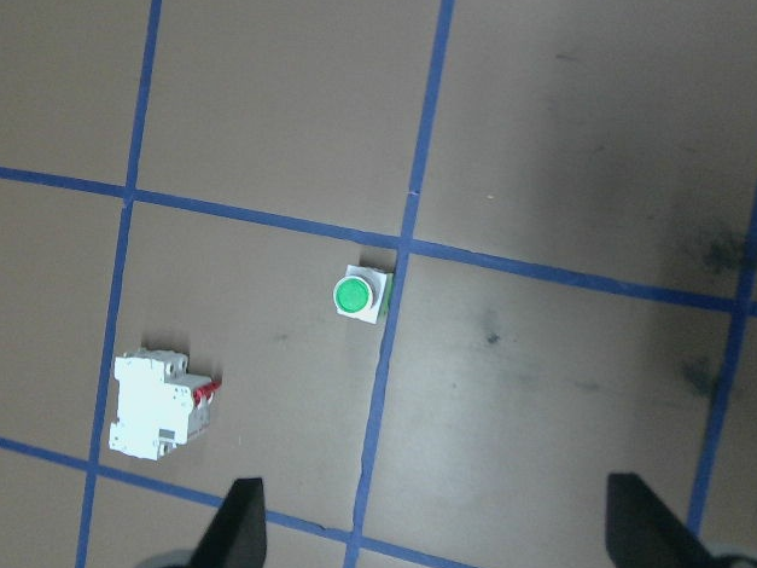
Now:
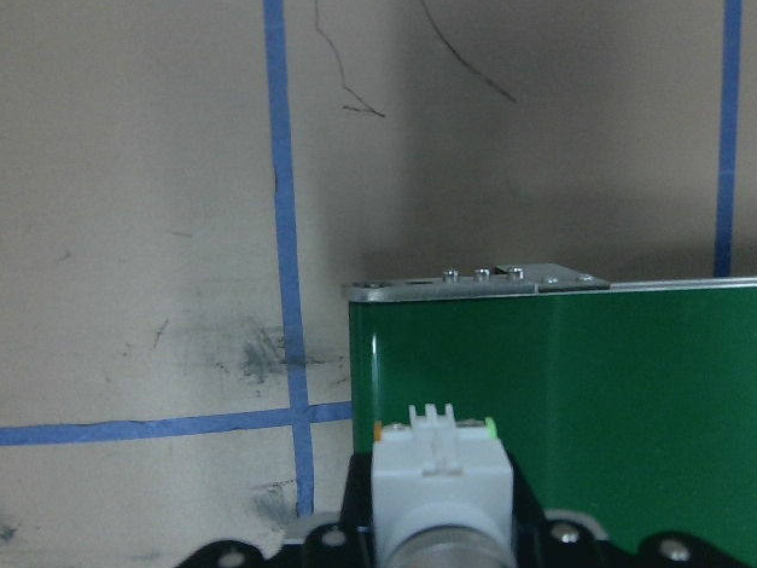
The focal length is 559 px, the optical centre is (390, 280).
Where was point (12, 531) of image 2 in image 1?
[497, 340]
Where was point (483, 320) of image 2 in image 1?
out of view
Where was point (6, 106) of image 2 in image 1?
[591, 41]
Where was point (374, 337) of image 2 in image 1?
out of view
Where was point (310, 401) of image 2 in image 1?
[752, 298]
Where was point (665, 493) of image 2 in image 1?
out of view
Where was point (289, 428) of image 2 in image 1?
[729, 315]
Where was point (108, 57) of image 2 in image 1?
[671, 18]
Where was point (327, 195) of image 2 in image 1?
out of view
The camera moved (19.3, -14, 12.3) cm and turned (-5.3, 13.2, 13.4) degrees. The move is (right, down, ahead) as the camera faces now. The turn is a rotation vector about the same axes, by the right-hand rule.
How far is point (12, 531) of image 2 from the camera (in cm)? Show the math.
In image 1: (497, 340)
Lens distortion: small
With the camera's turn undone = (497, 340) rotated by (5.3, -13.2, -13.4) degrees = (373, 277)
Disparity in x = 373 - 12 = 361 px
Pixels from centre = 373 - 390 = -17 px
Depth = (focal length · move right - pixels from centre · move ahead) / disparity = (559 · 19.3 - (-17) · 12.3) / 361 = (10788.7 - (-209.1)) / 361 = 10997.8 / 361 = 30.5 cm
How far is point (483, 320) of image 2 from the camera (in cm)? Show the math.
In image 1: out of view, so can't triangulate
Estimated depth ≈ 23.5 cm
